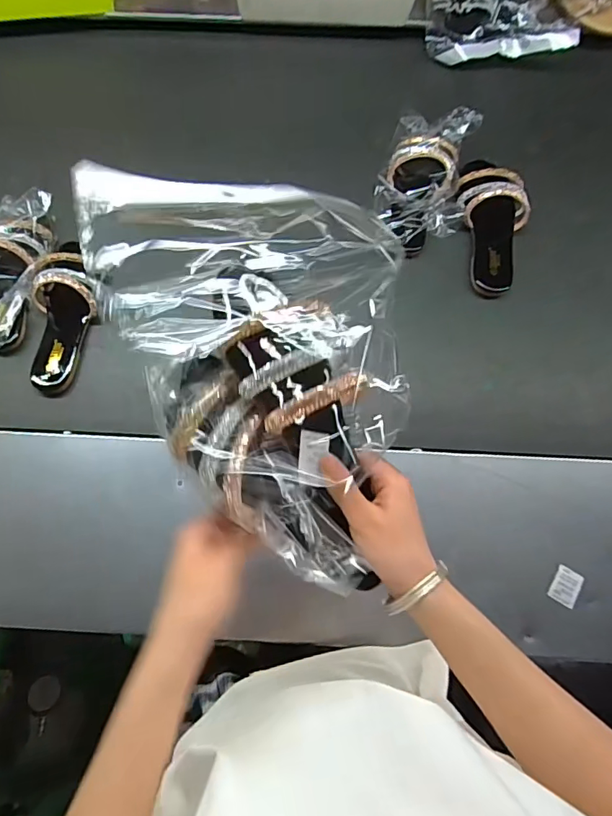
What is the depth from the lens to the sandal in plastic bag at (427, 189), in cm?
76.5
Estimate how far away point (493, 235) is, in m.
0.712
